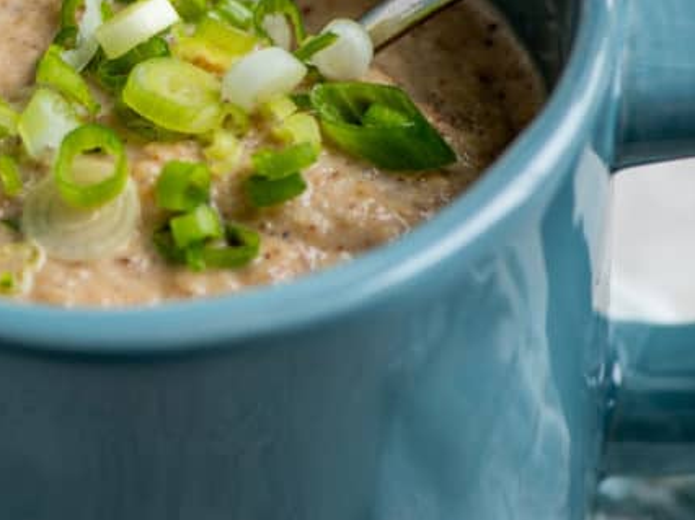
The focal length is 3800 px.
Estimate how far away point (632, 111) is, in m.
0.357
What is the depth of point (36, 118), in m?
0.369
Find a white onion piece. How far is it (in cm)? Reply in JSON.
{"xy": [77, 222], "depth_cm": 35.9}
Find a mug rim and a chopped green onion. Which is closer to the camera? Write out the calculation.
Mug rim: at (185, 315), depth ~ 32.8 cm
Chopped green onion: at (379, 124), depth ~ 37.2 cm
Compare the depths: 32.8 < 37.2
Closer to the camera: mug rim
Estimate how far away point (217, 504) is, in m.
0.339
